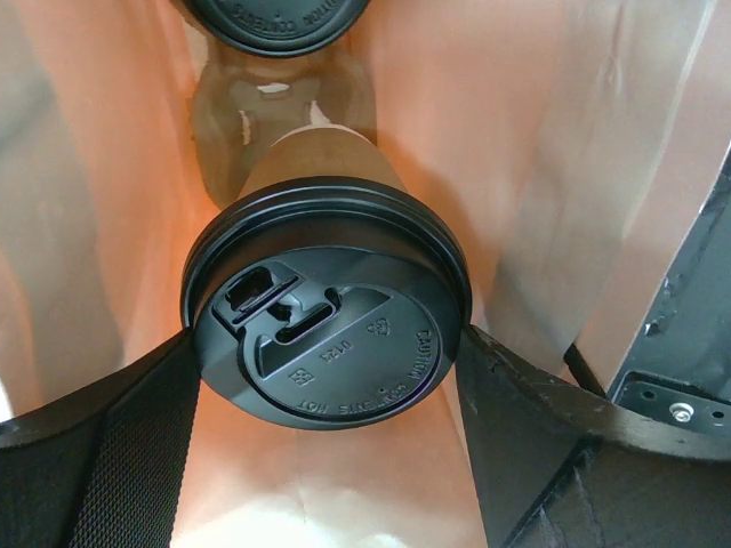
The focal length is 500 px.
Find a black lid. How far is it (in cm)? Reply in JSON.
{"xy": [327, 284], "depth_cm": 12.6}
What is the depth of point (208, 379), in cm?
14.4
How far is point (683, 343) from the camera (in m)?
0.312
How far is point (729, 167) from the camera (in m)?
0.253
